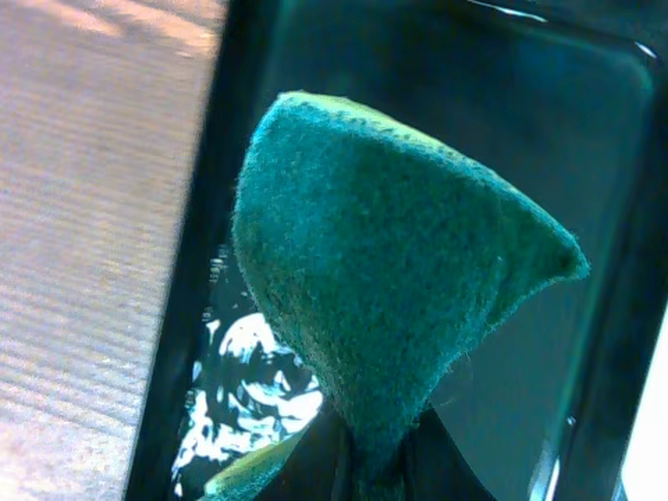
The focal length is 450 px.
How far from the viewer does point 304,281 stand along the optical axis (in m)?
0.08

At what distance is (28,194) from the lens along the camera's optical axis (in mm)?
218

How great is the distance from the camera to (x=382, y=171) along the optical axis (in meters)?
0.07

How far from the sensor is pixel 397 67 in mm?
199

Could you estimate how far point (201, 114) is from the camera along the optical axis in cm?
21.0

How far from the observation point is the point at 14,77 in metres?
0.21

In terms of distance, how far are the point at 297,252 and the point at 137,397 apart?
0.18 meters

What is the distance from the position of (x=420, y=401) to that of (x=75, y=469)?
0.21 metres

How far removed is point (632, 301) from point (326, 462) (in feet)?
0.58

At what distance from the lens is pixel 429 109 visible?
19.9 cm

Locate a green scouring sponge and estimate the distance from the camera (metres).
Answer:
(387,251), 0.076 metres

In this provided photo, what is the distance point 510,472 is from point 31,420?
228 millimetres

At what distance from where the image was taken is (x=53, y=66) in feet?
0.70

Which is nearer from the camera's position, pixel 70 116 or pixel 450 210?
pixel 450 210

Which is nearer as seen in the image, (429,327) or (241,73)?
(429,327)

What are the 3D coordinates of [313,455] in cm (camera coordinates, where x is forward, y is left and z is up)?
(6.5, 0.3, -2.9)

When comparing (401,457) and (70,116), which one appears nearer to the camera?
(401,457)

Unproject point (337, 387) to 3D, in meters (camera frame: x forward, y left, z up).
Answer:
(0.082, -0.001, -0.025)
